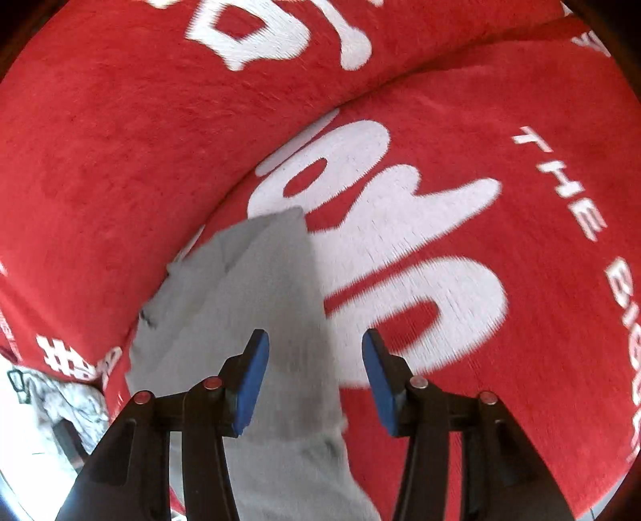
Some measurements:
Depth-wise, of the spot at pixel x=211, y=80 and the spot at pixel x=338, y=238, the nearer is the spot at pixel x=211, y=80.
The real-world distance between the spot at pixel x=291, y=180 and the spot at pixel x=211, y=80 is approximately 0.112 metres.
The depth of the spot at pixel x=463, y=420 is 0.062 metres.
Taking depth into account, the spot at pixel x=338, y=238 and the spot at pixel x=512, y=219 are 0.118 metres apart.
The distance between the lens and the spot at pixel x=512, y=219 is 0.110 metres.
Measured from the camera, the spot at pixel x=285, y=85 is 0.129 metres away.
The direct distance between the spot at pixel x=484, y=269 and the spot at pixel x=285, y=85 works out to 0.169 metres.
